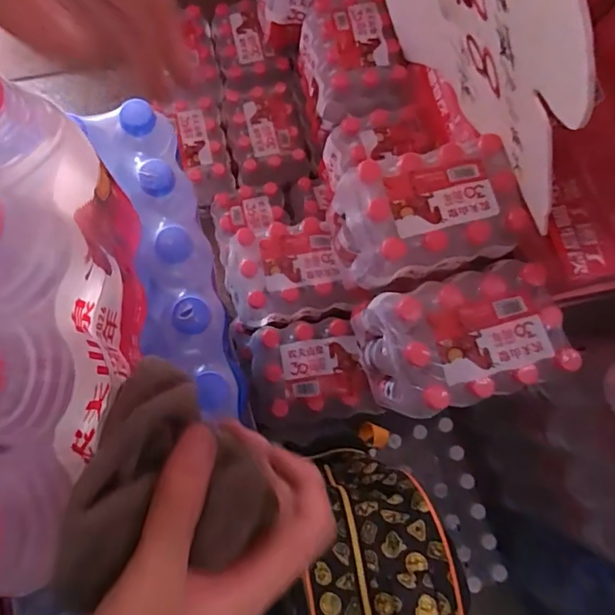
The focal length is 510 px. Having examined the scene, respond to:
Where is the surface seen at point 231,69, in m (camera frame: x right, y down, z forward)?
(-0.186, -0.583, 1.196)

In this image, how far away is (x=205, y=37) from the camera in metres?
1.20

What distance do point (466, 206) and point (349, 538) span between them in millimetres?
457

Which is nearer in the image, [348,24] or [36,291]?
[36,291]

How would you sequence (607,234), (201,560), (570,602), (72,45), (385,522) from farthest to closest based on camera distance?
(570,602), (607,234), (385,522), (201,560), (72,45)

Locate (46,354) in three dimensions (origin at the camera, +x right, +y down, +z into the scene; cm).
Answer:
(-12.1, 2.2, 23.0)

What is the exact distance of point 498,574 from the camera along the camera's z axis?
1101 mm

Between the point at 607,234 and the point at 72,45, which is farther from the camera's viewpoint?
the point at 607,234

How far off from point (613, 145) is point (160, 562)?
0.63m

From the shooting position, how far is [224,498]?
0.708 ft

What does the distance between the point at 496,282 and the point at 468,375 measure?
0.13 m

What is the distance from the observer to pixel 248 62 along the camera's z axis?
4.007 ft

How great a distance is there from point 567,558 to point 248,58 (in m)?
1.25

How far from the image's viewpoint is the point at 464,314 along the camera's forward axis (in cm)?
69.7

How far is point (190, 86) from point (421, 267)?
2.355 ft

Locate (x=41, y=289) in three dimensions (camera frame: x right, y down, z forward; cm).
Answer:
(-12.5, -0.9, 23.1)

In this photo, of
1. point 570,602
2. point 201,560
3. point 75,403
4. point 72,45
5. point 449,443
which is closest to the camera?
point 72,45

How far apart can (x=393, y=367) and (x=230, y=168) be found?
719 mm

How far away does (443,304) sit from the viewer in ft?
2.32

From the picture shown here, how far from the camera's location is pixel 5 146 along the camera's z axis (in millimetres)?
225

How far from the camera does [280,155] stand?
118.0 centimetres

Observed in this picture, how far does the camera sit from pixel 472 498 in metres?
1.13

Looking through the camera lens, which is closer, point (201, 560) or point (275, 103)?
point (201, 560)
